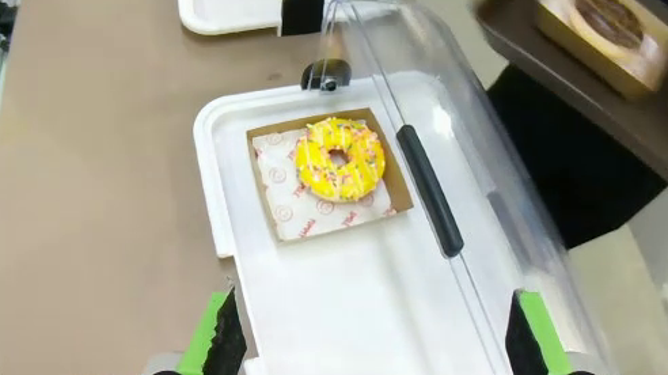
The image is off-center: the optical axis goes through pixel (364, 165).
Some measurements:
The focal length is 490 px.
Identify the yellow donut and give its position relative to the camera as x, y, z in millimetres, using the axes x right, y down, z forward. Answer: (-32, 17, 491)
